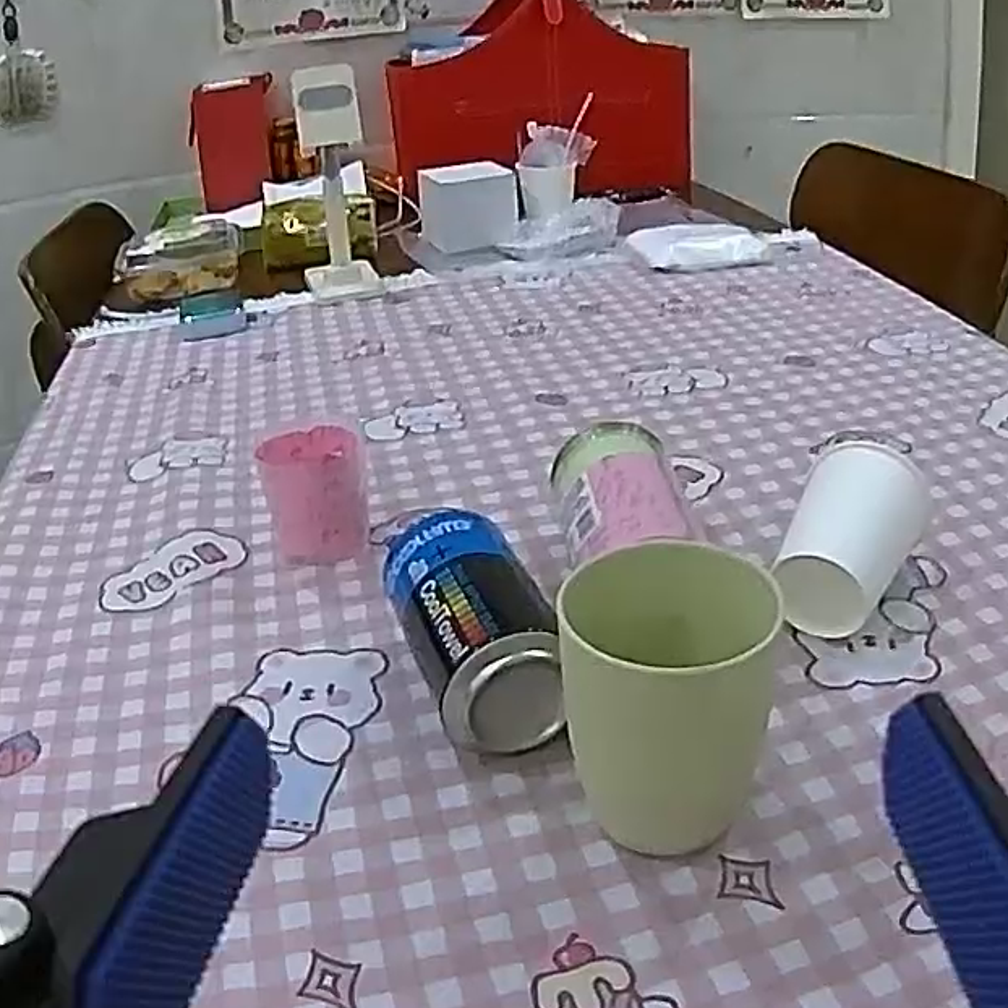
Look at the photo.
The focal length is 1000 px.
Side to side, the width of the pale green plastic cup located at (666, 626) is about 0.072 m.
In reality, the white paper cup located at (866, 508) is 0.060 m wide.
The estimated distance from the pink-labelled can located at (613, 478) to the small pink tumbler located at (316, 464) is 0.161 m.
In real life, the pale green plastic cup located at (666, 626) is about 0.122 m long.
